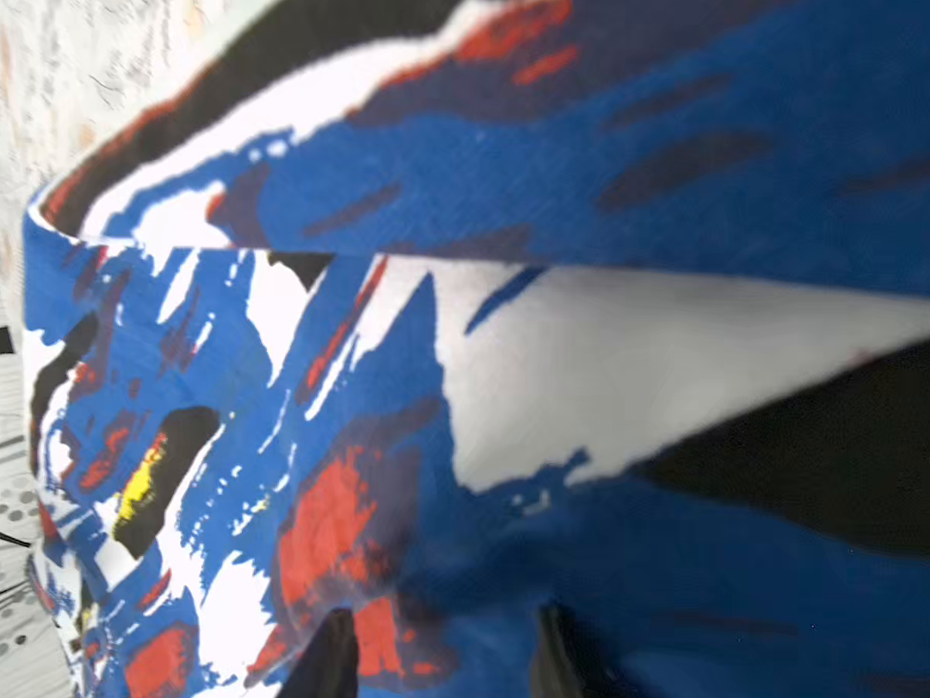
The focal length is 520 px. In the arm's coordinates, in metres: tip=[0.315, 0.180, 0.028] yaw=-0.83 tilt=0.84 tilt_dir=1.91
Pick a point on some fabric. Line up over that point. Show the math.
Fabric: pixel (429, 376)
Spot straight below the gripper: (477, 615)
Error right in the image: about -0.013 m
Error up in the image: about 0.043 m
Image right, in the arm's axes = (cos(yaw), sin(yaw)) = (cos(-0.83), sin(-0.83)) = (0.675, -0.738)
Image up, in the arm's axes = (-sin(yaw), cos(yaw)) = (0.738, 0.675)
Move = error right * image right + error up * image up = -0.013 * (0.675, -0.738) + 0.043 * (0.738, 0.675) = (0.023, 0.039) m
Goal = tip + move = (0.315, 0.180) + (0.023, 0.039) = (0.338, 0.219) m
Distance to move = sqrt(0.023^2 + 0.039^2) = 0.045 m
Already lined up (within 0.02 m)? 0.045 >= 0.02, so no
